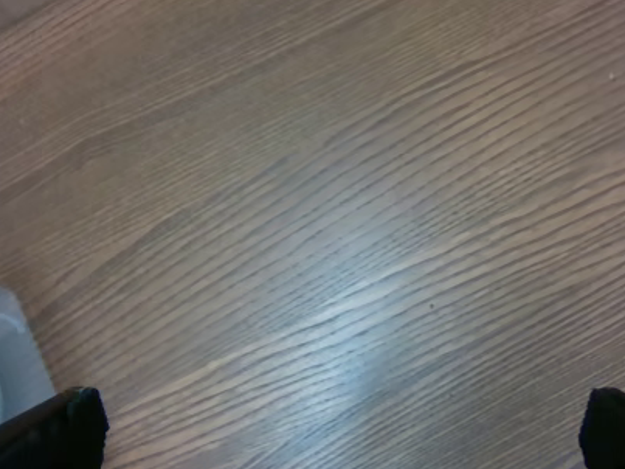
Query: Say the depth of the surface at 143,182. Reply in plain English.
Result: About 16.6 inches.
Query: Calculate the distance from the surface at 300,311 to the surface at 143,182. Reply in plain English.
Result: Roughly 6.7 inches in a straight line.
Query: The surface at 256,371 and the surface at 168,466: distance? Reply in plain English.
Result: My estimate is 3.6 inches.
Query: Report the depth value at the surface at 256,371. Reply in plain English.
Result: Maybe 14.5 inches.
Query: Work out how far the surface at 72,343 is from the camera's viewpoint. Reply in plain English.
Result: That's 15.7 inches.
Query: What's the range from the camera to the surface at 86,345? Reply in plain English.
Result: Estimated at 15.6 inches.
